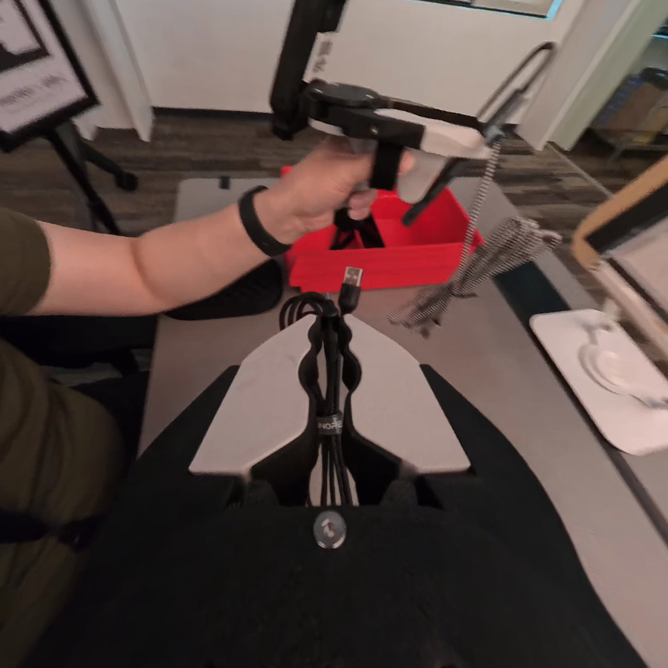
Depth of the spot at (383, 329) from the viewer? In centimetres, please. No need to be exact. roughly 45cm
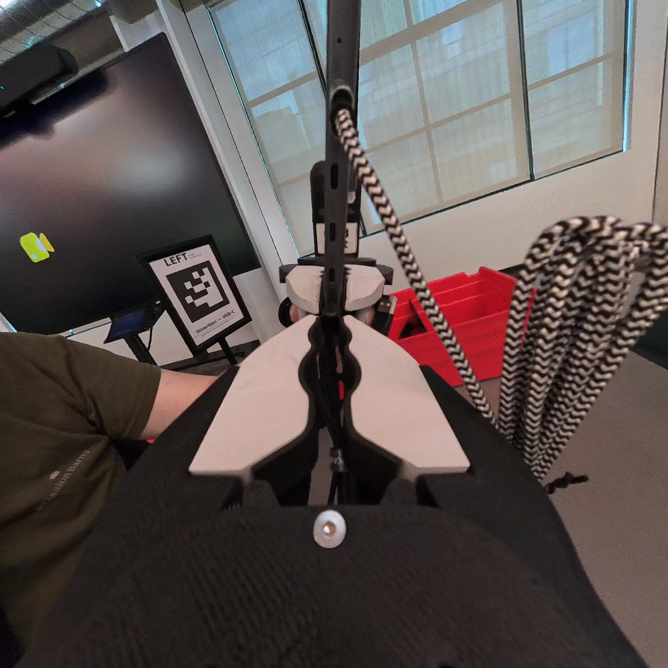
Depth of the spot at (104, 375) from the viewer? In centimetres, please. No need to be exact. roughly 38cm
